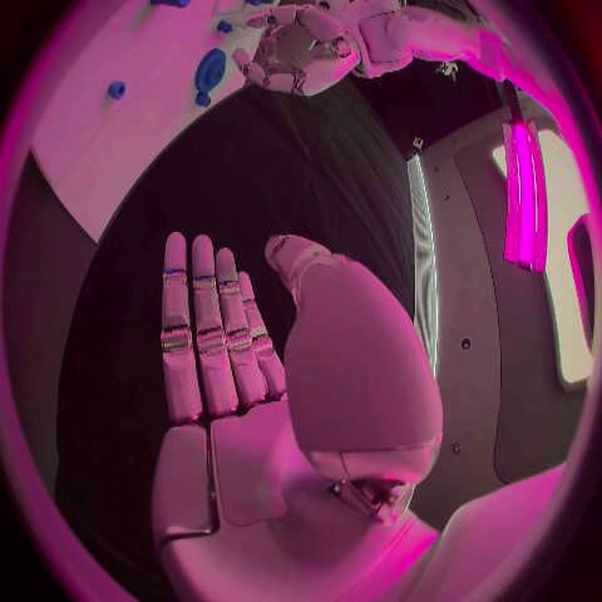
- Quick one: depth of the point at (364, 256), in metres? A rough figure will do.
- around 1.04 m
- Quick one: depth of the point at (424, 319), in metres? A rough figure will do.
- around 1.46 m
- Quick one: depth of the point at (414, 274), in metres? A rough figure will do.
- around 1.63 m
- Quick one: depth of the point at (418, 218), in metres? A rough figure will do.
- around 1.76 m
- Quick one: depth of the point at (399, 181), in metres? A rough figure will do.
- around 1.67 m
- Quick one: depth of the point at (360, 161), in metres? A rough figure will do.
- around 1.14 m
